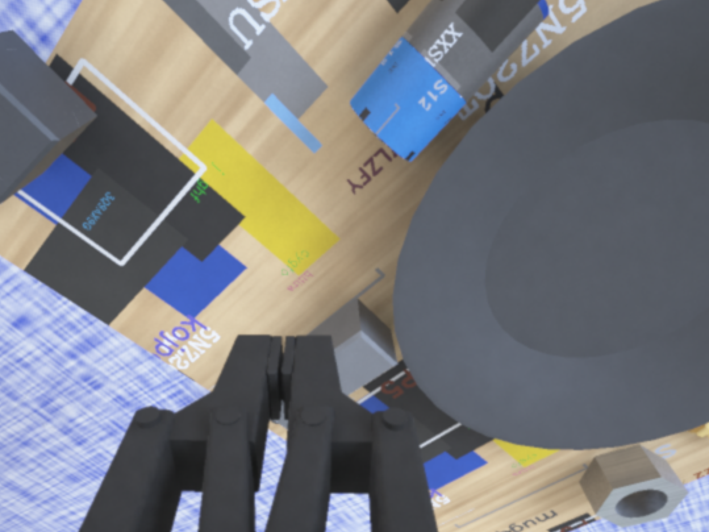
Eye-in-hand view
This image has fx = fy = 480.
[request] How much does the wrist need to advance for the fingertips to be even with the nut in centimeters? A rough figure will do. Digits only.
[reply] 7
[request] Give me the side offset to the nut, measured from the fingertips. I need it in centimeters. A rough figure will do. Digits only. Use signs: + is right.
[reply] 16
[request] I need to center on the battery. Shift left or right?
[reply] right
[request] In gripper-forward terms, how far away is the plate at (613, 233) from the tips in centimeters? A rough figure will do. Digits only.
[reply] 7
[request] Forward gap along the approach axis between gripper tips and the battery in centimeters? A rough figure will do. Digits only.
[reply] 5
